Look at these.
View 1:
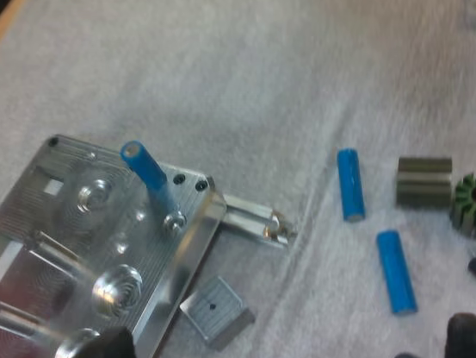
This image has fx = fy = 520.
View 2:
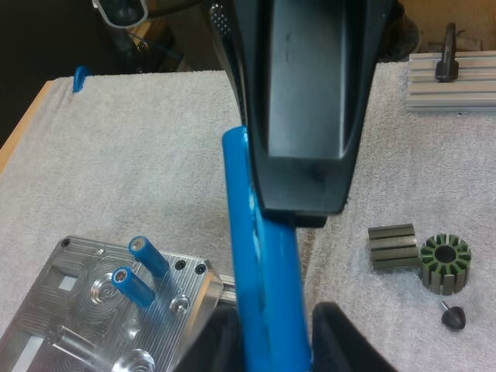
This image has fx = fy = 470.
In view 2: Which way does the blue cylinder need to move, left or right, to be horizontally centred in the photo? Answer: Right.
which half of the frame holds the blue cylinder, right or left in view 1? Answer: Right.
